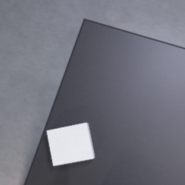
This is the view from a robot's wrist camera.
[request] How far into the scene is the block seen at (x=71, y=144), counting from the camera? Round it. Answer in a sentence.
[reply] I'd say 25 centimetres.
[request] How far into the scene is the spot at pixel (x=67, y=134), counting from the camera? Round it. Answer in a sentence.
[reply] I'd say 25 centimetres.
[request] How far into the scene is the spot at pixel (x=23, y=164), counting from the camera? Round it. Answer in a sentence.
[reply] I'd say 110 centimetres.
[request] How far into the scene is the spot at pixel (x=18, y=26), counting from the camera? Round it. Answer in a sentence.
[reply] I'd say 119 centimetres.
